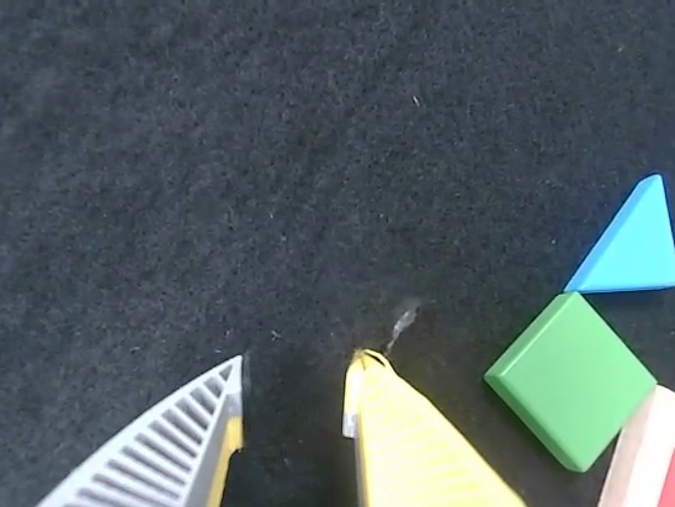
Looking at the picture, is the green square down or up from the small blue triangle? Just say which. down
Is the green square narrow enough for the jaws at an opening of 2 cm? no
To be horizontally centred in the wrist-camera photo, does the small blue triangle need to move right or left? left
If the camera stays put, does the green square need to go right or left to end up horizontally centred? left
